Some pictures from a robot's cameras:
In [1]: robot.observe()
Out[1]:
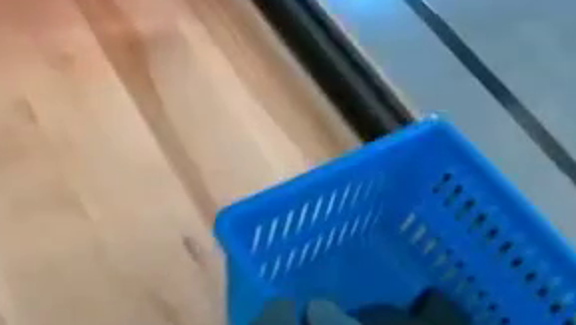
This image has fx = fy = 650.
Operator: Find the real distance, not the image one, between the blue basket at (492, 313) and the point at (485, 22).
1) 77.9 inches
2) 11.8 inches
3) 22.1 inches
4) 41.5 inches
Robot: 1
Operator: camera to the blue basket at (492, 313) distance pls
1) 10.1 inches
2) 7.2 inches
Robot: 1
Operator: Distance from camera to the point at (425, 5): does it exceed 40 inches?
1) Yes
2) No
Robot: 1
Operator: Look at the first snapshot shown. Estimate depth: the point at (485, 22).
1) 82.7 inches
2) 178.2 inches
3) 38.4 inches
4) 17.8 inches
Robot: 1
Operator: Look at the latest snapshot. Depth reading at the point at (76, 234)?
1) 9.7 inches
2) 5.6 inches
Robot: 1
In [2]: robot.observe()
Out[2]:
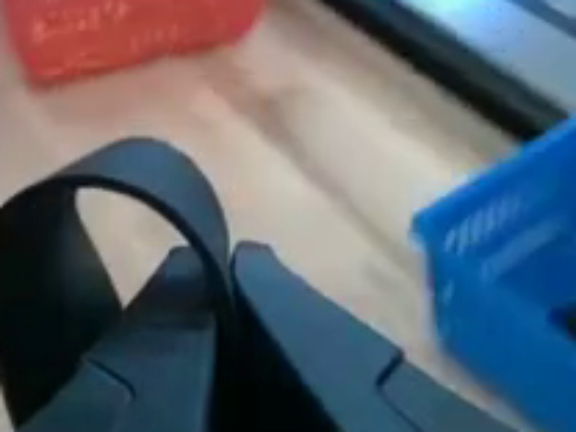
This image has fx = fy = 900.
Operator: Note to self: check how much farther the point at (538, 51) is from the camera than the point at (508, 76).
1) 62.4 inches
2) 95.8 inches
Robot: 1
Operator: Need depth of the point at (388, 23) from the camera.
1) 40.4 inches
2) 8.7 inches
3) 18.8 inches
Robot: 3
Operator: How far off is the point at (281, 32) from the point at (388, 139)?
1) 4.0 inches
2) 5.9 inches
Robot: 1
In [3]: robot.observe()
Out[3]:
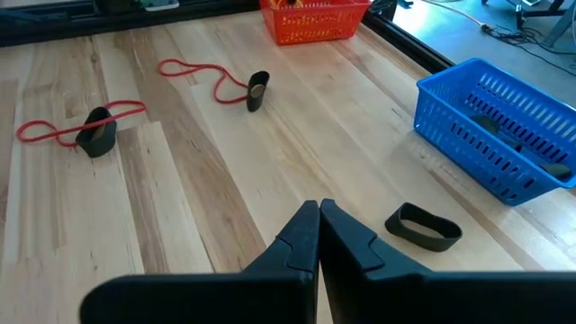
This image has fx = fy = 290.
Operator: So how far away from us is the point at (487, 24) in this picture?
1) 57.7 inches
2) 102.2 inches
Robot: 2
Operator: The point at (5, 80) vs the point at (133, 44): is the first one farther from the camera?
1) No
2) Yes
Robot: 1
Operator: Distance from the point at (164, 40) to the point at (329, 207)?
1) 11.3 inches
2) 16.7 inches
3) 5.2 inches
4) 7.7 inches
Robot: 2
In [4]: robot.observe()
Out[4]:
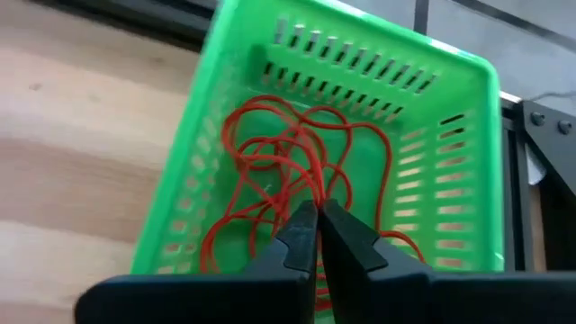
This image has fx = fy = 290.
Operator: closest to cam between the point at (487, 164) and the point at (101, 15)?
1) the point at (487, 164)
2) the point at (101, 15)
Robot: 1
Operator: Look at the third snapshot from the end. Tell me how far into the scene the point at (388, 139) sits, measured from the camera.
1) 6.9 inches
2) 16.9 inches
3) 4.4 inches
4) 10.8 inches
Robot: 2
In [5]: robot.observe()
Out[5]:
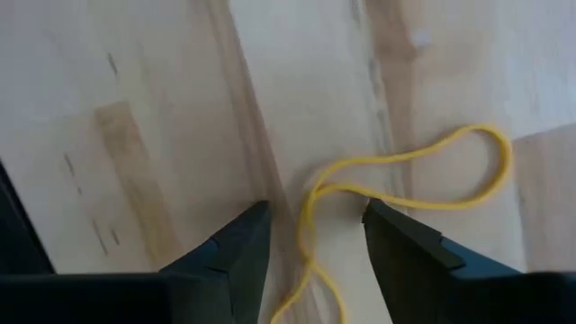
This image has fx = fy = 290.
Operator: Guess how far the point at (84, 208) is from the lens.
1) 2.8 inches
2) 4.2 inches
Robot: 2
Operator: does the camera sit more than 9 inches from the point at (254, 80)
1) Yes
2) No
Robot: 2
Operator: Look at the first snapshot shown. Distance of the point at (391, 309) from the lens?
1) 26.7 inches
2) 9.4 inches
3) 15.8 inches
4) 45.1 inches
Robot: 2
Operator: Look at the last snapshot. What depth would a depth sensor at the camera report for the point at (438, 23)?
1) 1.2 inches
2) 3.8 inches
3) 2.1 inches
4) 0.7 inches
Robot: 2
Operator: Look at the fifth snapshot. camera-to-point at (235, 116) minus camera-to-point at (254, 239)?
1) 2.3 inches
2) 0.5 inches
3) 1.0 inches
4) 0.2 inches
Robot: 3
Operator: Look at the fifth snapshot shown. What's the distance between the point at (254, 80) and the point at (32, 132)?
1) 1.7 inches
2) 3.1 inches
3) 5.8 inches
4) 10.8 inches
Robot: 2
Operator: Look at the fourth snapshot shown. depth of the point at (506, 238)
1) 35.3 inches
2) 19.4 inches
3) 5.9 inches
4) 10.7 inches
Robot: 3
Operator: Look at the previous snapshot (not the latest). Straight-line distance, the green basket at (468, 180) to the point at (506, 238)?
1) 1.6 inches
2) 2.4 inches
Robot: 2
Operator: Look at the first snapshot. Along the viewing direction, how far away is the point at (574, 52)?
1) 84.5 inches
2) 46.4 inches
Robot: 1
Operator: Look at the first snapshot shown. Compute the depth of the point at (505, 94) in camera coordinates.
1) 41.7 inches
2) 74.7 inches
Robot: 2
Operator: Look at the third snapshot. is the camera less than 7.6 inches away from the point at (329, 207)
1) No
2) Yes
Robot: 2
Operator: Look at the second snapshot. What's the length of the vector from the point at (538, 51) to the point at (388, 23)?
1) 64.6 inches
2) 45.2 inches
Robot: 1
